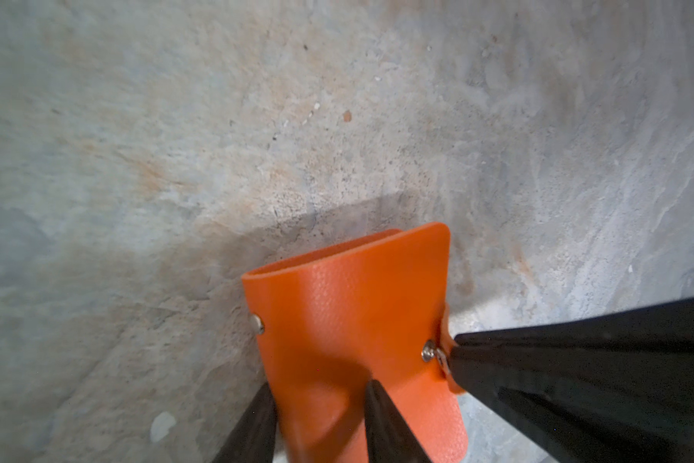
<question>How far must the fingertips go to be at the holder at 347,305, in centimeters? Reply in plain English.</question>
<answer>The separation between the fingertips and the holder at 347,305 measures 3.7 centimeters.</answer>
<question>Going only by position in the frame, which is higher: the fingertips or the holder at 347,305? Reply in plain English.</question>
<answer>The holder at 347,305 is higher in the frame.</answer>
